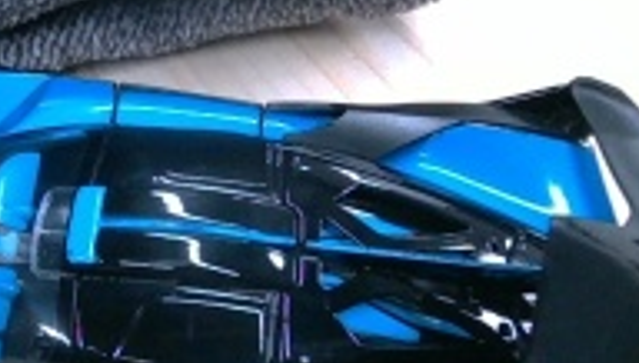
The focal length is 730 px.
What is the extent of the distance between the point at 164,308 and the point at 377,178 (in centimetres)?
3.8

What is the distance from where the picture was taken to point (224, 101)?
12.0 centimetres

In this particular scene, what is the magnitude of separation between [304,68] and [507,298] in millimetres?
73

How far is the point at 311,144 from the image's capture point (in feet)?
0.37

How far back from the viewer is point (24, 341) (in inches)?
3.57

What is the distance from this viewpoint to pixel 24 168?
105 mm

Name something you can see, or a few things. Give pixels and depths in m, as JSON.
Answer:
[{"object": "car", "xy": [194, 281], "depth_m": 0.092}]

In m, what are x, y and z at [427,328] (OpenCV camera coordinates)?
(0.014, 0.020, 0.101)

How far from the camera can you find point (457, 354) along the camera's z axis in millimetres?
101

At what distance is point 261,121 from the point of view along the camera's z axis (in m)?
0.12

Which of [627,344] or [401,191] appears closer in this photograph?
[627,344]

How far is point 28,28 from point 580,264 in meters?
0.11

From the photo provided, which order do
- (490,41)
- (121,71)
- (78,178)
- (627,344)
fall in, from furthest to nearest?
1. (490,41)
2. (121,71)
3. (78,178)
4. (627,344)

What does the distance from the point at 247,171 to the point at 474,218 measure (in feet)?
0.11

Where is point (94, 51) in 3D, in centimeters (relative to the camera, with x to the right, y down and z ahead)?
(-4.6, -2.7, 14.5)

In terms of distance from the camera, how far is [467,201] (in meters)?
0.11

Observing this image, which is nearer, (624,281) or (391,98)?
(624,281)

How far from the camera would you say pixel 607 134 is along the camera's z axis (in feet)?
0.39
